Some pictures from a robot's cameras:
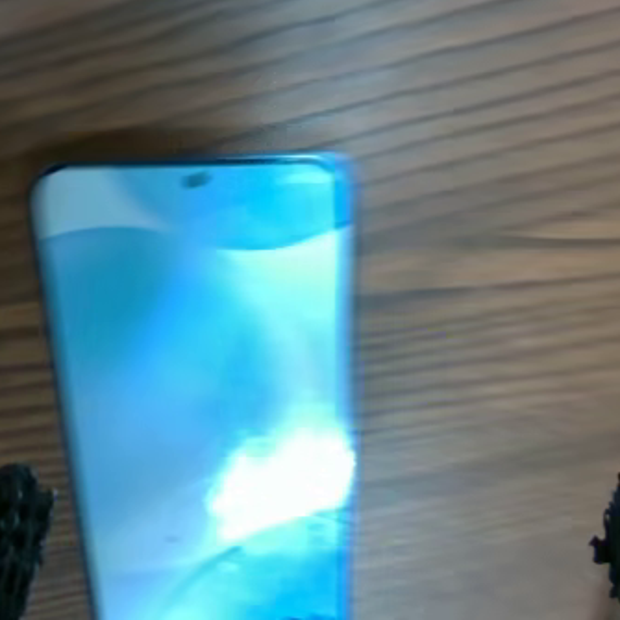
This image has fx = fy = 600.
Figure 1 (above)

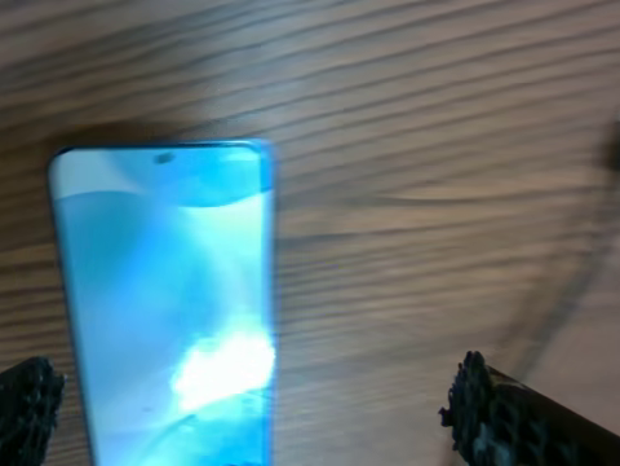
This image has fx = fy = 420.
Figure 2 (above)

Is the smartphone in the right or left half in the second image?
left
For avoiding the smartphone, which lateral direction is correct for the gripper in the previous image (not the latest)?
right
